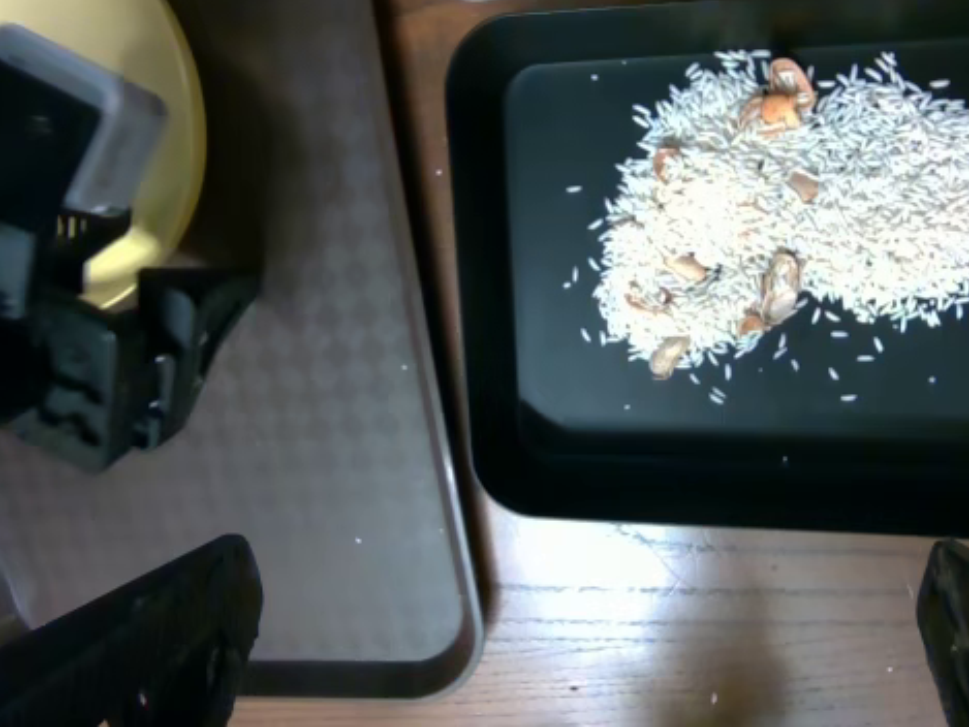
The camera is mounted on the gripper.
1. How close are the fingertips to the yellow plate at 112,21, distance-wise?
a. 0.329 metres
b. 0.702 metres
a. 0.329 metres
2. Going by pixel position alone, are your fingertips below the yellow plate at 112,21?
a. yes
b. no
a. yes
